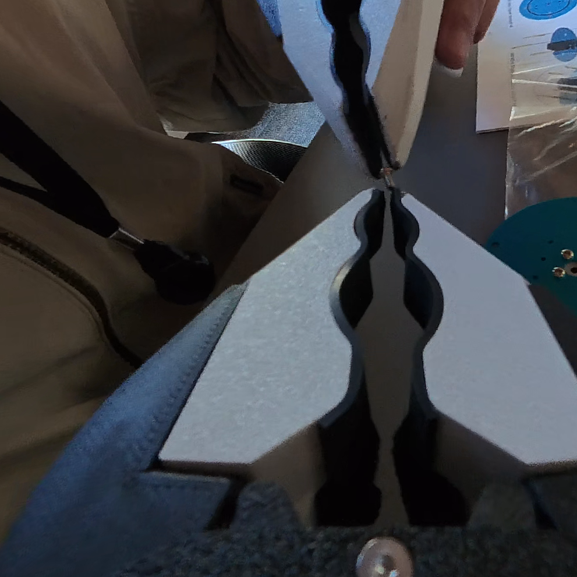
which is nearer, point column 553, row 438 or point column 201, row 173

point column 553, row 438

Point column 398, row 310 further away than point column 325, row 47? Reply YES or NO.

YES

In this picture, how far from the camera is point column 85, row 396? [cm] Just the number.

27.1

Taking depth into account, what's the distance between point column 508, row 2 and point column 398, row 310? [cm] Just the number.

26.5

